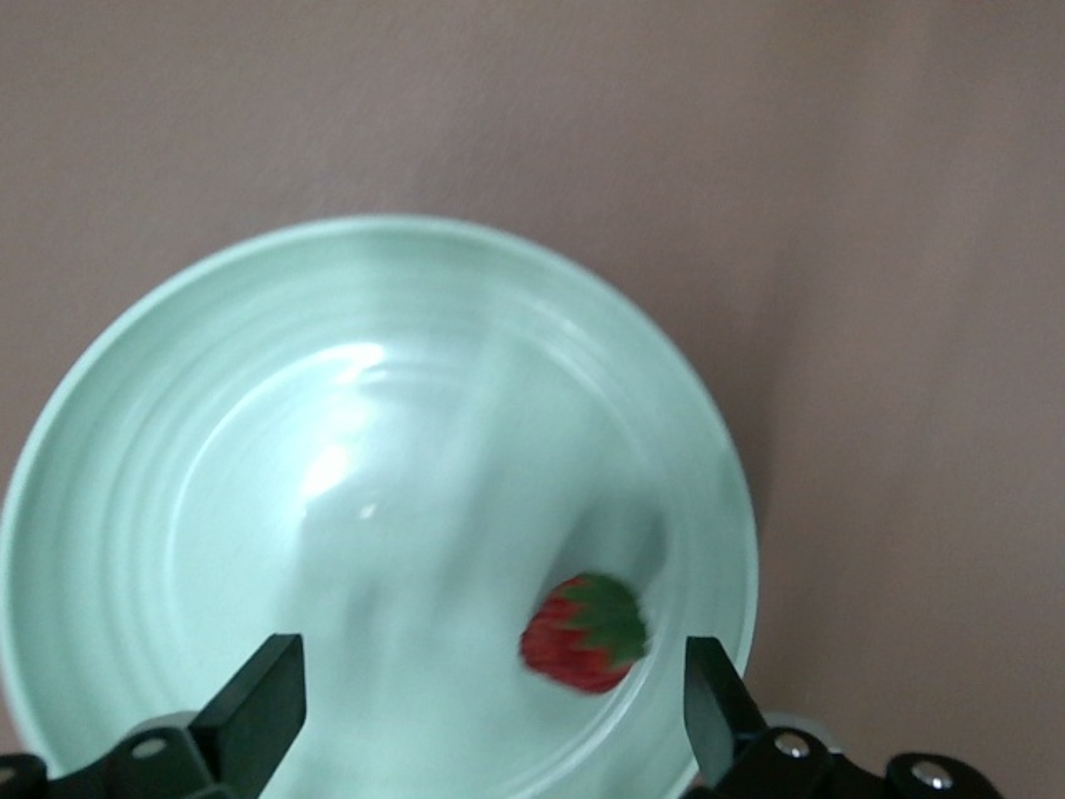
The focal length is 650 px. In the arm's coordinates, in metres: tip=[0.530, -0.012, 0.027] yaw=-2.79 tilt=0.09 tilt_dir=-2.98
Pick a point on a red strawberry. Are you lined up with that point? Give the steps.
Red strawberry: pixel (586, 636)
Where the gripper would land: (495, 606)
Error right in the image: about 0.025 m
Error up in the image: about -0.005 m
Image right, in the arm's axes = (cos(yaw), sin(yaw)) = (cos(-2.79), sin(-2.79)) = (-0.939, -0.344)
Image up, in the arm's axes = (-sin(yaw), cos(yaw)) = (0.344, -0.939)
Move = error right * image right + error up * image up = 0.025 * (-0.939, -0.344) + (-0.005) * (0.344, -0.939) = (-0.025, -0.004) m
New position = tip + move = (0.530, -0.012) + (-0.025, -0.004) = (0.505, -0.016) m
Length of the move = sqrt((-0.025)^2 + (-0.004)^2) = 0.025 m
Lined up (within 0.02 m)? 0.025 >= 0.02, so no
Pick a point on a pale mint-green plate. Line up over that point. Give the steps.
Pale mint-green plate: pixel (363, 431)
Where the gripper would land: (495, 606)
Error right in the image: about -0.037 m
Error up in the image: about 0.053 m
Image right, in the arm's axes = (cos(yaw), sin(yaw)) = (cos(-2.79), sin(-2.79)) = (-0.939, -0.344)
Image up, in the arm's axes = (-sin(yaw), cos(yaw)) = (0.344, -0.939)
Move = error right * image right + error up * image up = -0.037 * (-0.939, -0.344) + 0.053 * (0.344, -0.939) = (0.053, -0.037) m
New position = tip + move = (0.530, -0.012) + (0.053, -0.037) = (0.583, -0.049) m
Length of the move = sqrt(0.053^2 + (-0.037)^2) = 0.065 m
Lined up already (within 0.02 m)? 0.065 >= 0.02, so no
